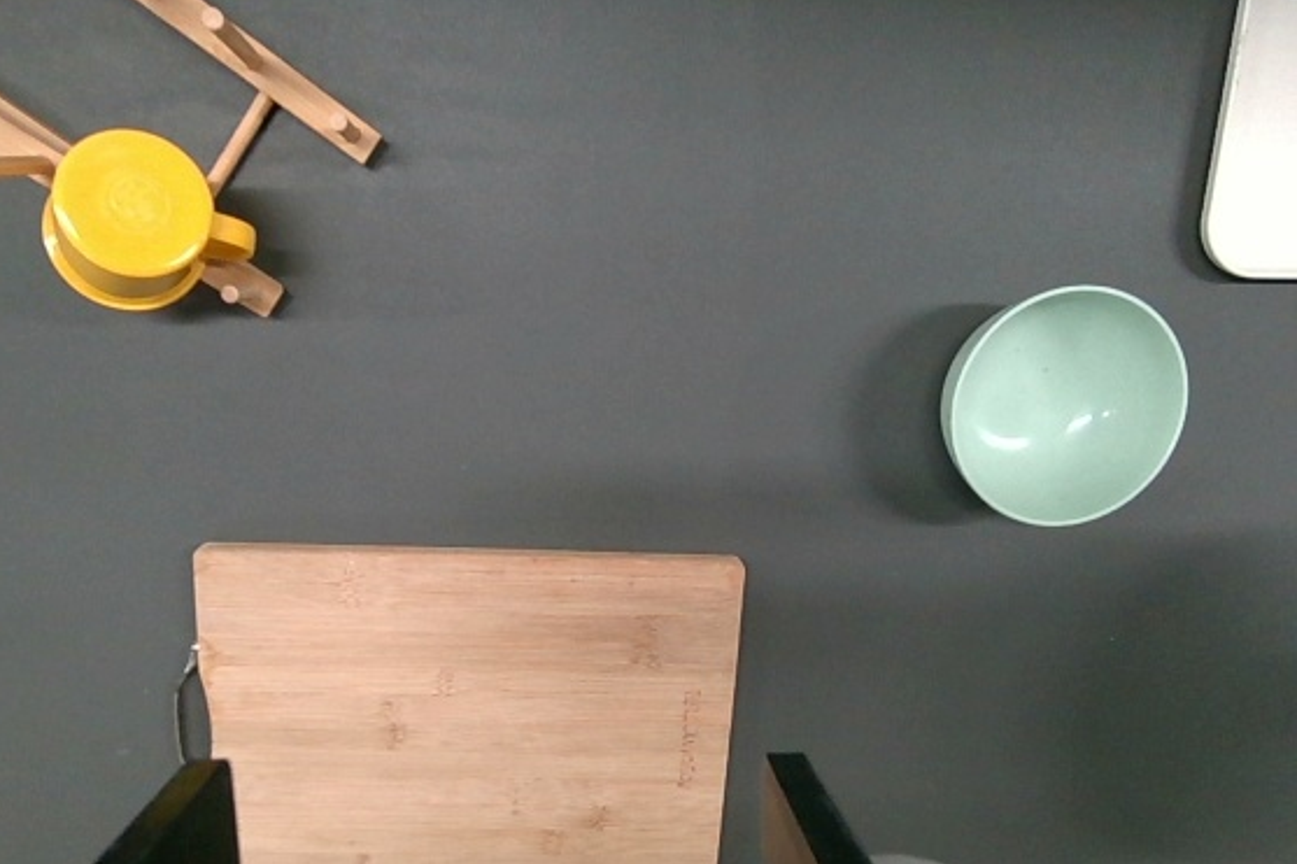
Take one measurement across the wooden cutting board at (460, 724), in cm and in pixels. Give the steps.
Real span ~ 32.5 cm
Edges: (211, 719), (728, 731)
Span in pixels = sqrt((728 - 211)**2 + (731 - 719)**2) = 517 px
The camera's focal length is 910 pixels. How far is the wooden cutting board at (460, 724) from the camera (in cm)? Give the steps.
Distance = focal length * real span / span in pixels = 910 * 32.5 / 517 = 57.2 cm
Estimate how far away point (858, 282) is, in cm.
52.9
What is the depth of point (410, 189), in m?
0.507
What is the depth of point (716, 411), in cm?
54.2
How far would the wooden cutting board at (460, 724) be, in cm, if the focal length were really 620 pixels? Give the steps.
Distance = focal length * real span / span in pixels = 620 * 32.5 / 517 = 39.0 cm
